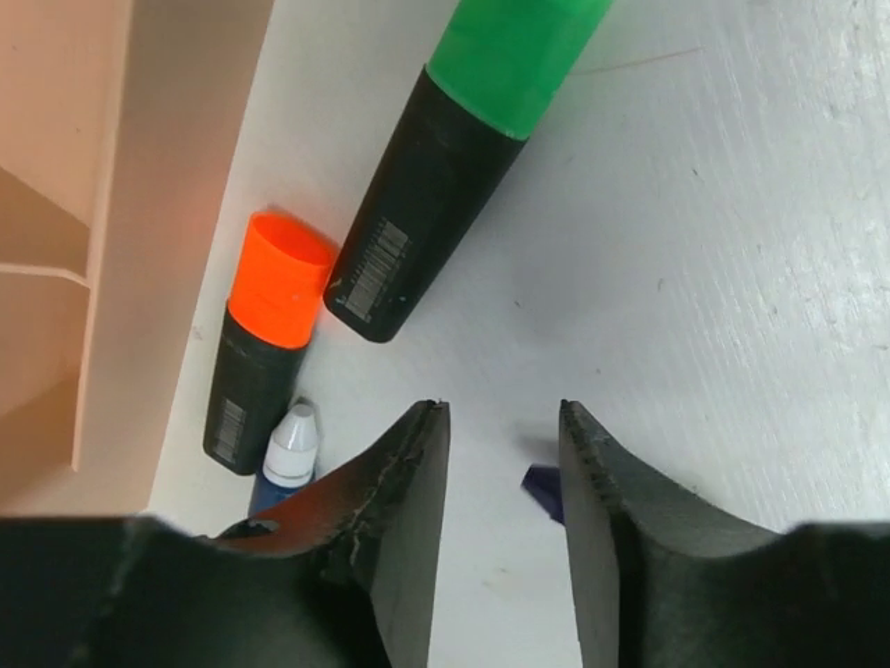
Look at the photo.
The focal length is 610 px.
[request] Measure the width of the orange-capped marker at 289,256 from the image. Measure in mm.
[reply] 24 millimetres.
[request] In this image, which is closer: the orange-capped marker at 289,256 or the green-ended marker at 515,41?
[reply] The green-ended marker.
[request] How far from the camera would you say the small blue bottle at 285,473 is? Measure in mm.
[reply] 201 millimetres.
